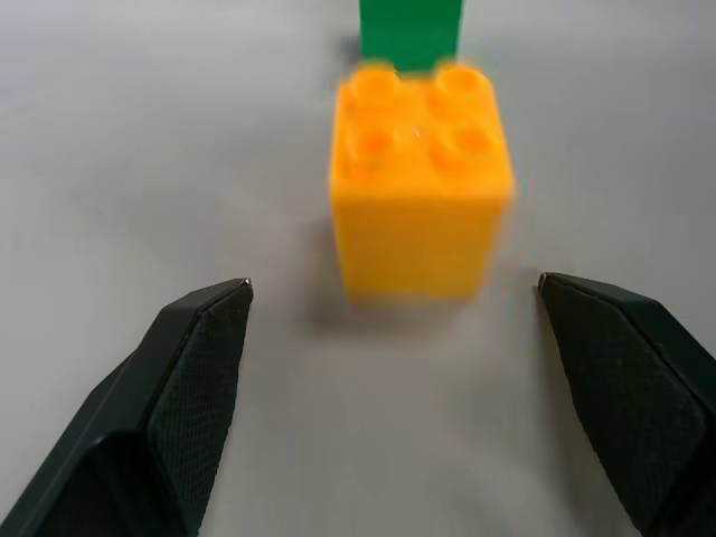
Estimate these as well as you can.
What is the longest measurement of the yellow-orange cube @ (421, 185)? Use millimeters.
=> 46
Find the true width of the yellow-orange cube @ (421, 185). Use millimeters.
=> 31
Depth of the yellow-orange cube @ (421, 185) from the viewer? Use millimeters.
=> 75
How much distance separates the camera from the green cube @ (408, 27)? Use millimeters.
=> 129
